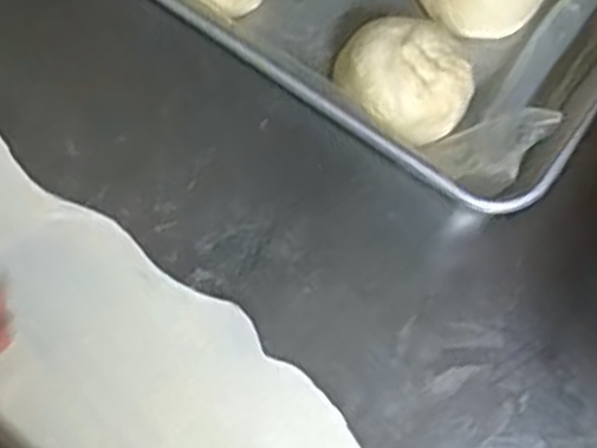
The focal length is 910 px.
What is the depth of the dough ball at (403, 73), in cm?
49.5
